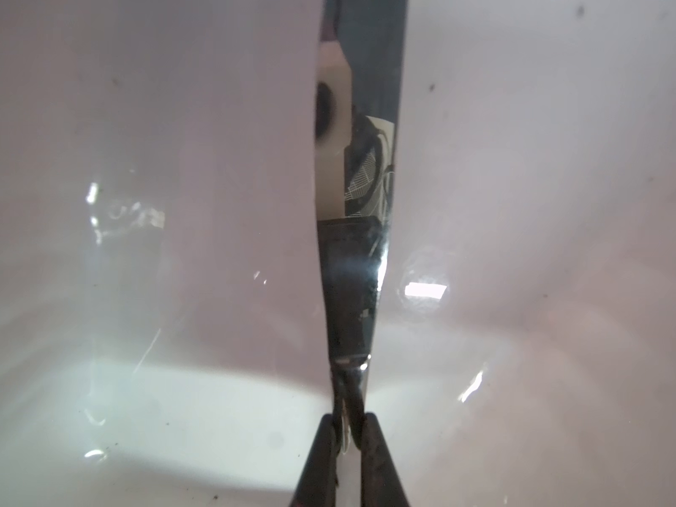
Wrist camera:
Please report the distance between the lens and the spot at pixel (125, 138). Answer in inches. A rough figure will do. 3in
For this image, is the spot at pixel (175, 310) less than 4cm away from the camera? no
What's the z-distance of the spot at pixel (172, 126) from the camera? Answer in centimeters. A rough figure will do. 7cm
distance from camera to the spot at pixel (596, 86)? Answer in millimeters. 66mm
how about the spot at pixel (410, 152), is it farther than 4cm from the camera yes
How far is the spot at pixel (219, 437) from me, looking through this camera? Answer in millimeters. 115mm
